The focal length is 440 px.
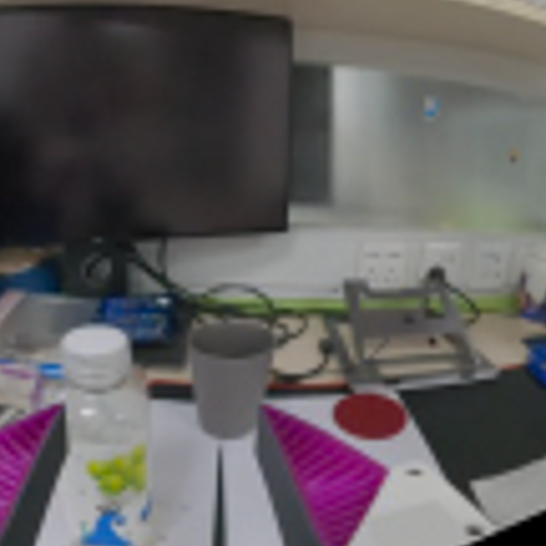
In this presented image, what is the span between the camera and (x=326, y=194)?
72.1cm

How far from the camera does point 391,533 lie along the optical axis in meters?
0.077

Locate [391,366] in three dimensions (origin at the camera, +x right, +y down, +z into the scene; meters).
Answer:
(0.166, 0.126, 0.579)

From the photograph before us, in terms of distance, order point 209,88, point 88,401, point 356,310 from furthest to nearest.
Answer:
1. point 356,310
2. point 209,88
3. point 88,401

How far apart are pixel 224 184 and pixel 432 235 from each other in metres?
0.373

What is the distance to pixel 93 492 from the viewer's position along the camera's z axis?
0.221 meters

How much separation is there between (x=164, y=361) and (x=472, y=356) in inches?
16.96

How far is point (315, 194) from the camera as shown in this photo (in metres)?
0.720

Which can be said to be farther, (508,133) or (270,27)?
(508,133)

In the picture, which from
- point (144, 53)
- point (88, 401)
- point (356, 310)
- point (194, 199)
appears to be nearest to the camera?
point (88, 401)

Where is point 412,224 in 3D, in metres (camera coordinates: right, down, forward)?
(0.248, -0.078, 0.748)

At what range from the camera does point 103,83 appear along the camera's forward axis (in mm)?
484

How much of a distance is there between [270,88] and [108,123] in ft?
0.745

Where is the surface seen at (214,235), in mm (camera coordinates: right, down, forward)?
(-81, -53, 616)

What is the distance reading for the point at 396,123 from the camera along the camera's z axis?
2.265ft

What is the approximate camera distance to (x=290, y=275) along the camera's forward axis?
729mm

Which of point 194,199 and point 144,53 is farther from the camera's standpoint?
point 194,199

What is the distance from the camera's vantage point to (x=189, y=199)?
58.3 centimetres

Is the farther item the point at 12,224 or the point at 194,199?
the point at 194,199

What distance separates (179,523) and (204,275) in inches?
18.04

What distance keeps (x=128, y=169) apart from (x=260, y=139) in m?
0.186

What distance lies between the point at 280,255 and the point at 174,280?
0.180 metres

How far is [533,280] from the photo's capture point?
0.668 meters
